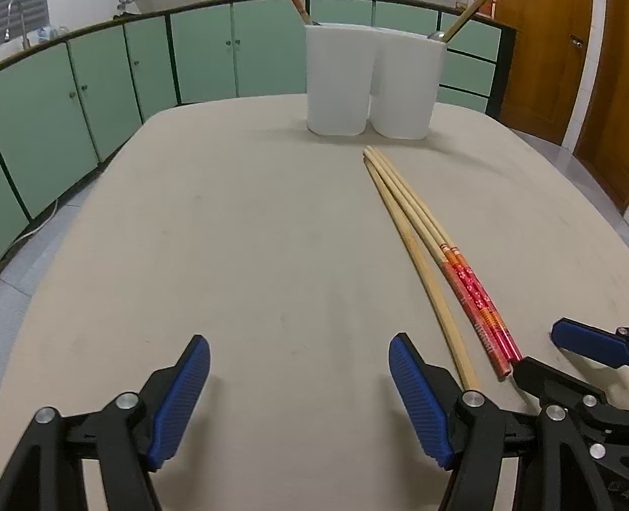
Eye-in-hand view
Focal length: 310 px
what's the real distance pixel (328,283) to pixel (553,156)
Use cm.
Looks like 250.2 cm.
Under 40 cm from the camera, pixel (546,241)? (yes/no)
Yes.
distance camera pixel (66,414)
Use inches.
4.2 in.
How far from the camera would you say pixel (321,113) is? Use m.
It's roughly 0.309 m from the lens.
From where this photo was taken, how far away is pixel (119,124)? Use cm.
Around 136.1 cm.
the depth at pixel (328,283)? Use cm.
I'd say 17.8 cm.
